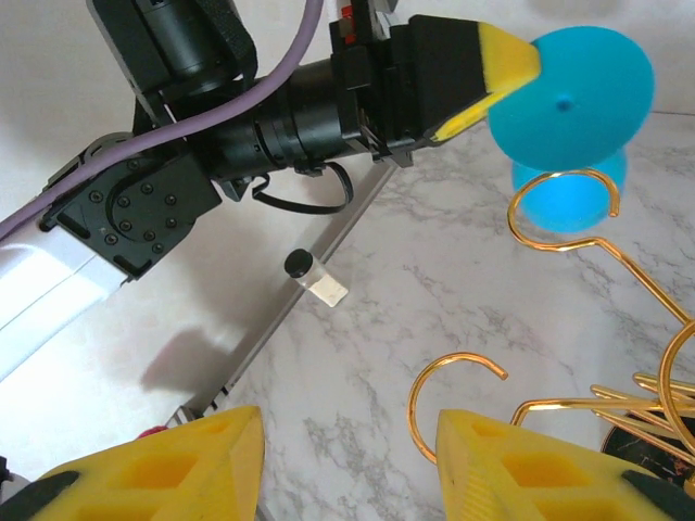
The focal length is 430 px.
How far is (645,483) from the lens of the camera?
61mm

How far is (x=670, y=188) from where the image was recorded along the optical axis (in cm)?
48.3

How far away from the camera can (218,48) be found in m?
0.22

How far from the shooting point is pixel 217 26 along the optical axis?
21.3 centimetres

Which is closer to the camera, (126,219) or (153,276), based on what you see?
(126,219)

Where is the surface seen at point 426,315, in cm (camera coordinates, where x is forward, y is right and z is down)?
(57.4, 10.6, 6.9)

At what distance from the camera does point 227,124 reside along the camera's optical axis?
0.25 m

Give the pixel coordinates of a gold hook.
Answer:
(565, 212)

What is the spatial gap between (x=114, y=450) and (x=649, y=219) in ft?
1.84

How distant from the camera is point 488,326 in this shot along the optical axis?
51.9 centimetres

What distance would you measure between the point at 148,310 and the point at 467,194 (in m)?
0.51

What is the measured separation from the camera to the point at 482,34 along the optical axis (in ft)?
0.69

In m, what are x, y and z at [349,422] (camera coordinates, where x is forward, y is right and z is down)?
(0.555, 0.003, 0.207)

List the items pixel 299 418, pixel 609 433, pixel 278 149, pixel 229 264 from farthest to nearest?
pixel 229 264, pixel 299 418, pixel 609 433, pixel 278 149

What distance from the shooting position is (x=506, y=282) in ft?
1.76

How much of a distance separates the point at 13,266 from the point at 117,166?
2.84 inches

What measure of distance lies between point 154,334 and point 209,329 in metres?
0.09

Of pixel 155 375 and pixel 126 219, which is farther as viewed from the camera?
pixel 155 375

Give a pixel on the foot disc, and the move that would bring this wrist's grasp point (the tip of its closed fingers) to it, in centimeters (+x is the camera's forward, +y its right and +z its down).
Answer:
(570, 98), offset (12.2, 11.3, -12.0)
